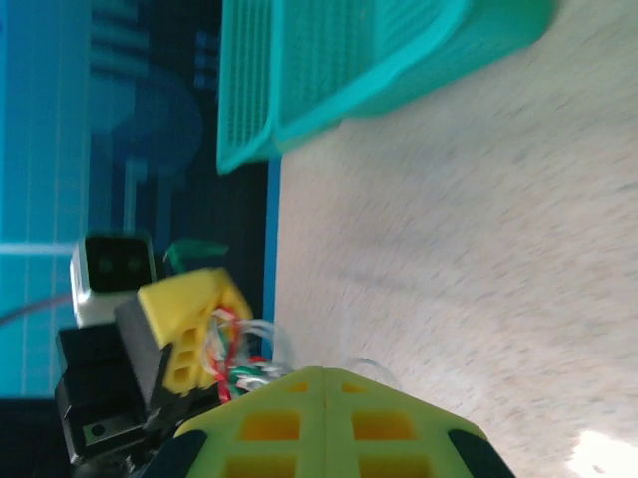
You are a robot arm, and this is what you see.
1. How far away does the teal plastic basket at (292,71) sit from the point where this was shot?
Looks like 39.2 cm.
